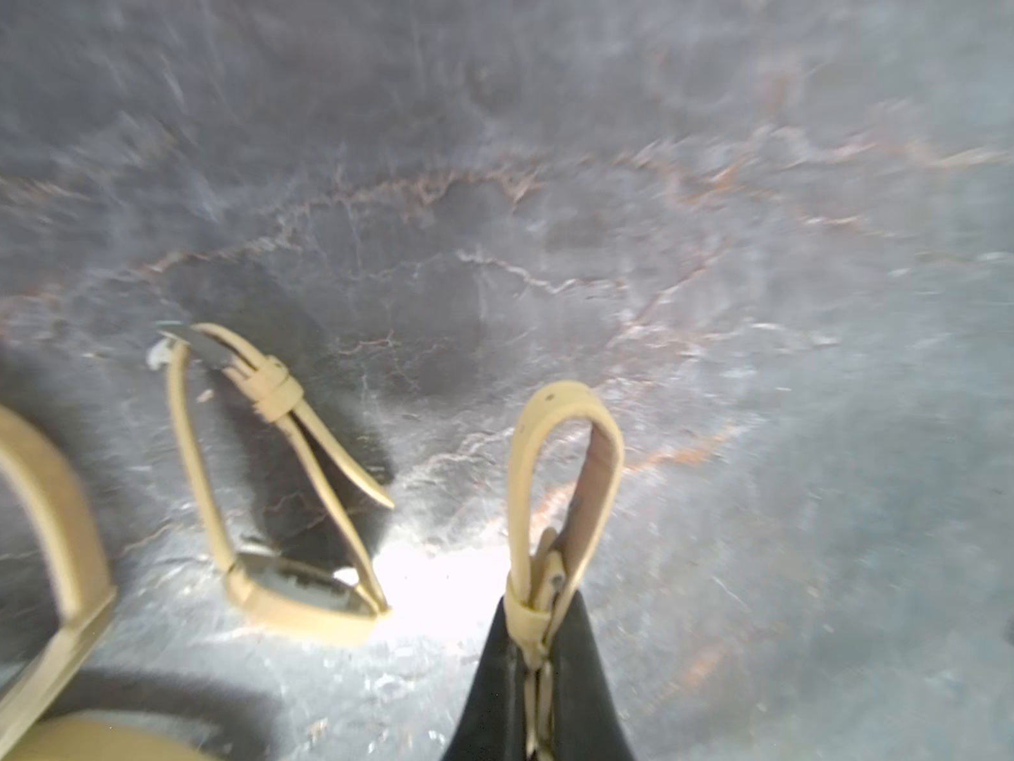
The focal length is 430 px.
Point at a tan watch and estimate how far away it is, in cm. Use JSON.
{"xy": [290, 598], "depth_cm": 9.2}
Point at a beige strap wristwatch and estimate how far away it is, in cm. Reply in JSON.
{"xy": [544, 578], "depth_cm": 7.9}
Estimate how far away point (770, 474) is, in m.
0.18
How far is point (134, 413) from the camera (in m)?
0.10
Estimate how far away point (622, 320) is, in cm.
13.9
